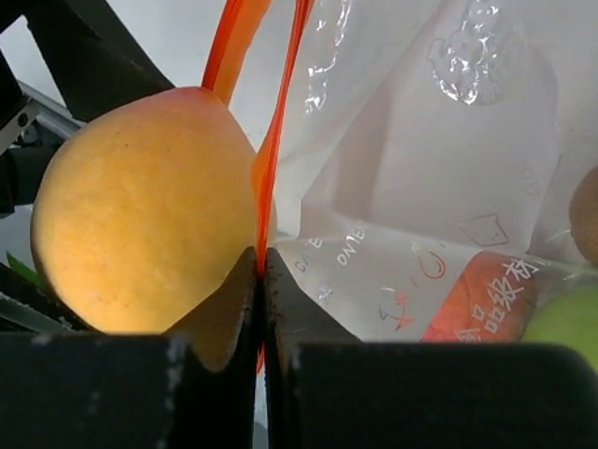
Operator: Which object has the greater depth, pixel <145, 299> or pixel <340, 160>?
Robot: pixel <340, 160>
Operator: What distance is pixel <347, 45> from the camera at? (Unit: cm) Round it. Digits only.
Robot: 31
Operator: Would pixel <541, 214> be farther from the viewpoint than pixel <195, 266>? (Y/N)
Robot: Y
